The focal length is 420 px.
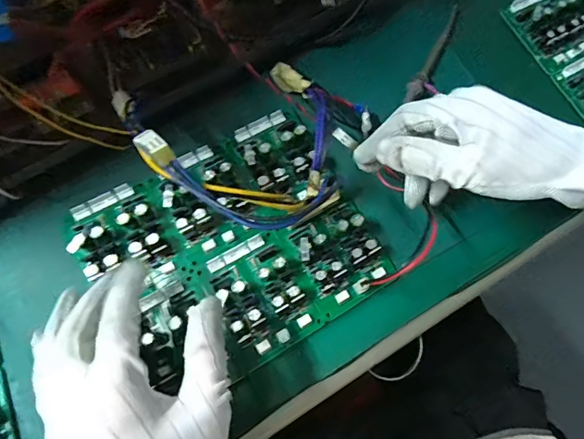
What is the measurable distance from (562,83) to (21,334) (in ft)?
1.710

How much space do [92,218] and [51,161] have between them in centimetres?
7.8

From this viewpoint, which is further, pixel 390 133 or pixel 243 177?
pixel 243 177

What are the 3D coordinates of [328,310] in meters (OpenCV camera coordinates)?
(0.029, 0.070, 0.328)

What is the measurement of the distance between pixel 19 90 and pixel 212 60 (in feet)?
0.451

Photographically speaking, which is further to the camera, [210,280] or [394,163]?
[210,280]

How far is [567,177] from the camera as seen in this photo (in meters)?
0.226

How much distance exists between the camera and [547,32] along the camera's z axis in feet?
1.259

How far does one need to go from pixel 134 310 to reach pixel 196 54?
21.1 cm

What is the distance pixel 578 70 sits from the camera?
39.3 cm

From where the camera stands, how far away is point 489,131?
23.8cm

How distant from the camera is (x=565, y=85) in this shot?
388 mm

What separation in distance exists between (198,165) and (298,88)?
0.106 metres

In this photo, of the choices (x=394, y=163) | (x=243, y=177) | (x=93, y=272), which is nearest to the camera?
(x=394, y=163)

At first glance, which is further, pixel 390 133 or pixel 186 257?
pixel 186 257

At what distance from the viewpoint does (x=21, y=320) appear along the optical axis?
33.7 centimetres

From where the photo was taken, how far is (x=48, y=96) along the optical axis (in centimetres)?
31.6

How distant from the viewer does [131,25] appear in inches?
12.45

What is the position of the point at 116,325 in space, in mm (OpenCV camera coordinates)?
(-94, 57, 240)

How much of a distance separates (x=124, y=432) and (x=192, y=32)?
0.925ft

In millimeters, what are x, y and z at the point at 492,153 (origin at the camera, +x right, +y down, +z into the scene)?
(118, -39, 235)

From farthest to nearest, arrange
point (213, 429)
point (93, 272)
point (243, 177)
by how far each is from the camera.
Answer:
point (243, 177)
point (93, 272)
point (213, 429)

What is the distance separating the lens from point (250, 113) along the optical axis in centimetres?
37.7
